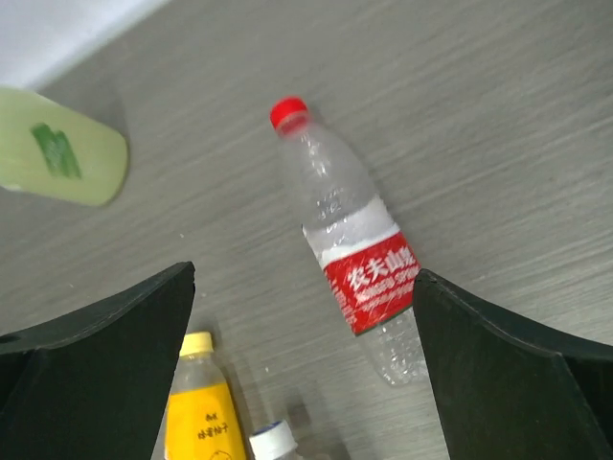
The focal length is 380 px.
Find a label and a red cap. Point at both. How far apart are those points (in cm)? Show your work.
Label: at (371, 282), depth ≈ 24.1 cm
Red cap: at (290, 105), depth ≈ 30.1 cm
Offset in the image plane ≈ 14.4 cm
Depth offset = 30.1 - 24.1 = 6.0 cm
Distance = √(offset in the image plane² + depth offset²) = √(14.4² + 6.0²) = 15.6 cm
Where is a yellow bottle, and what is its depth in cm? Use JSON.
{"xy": [203, 430], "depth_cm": 28.2}
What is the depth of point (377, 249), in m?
0.248
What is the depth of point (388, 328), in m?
0.239
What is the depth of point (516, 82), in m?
0.282
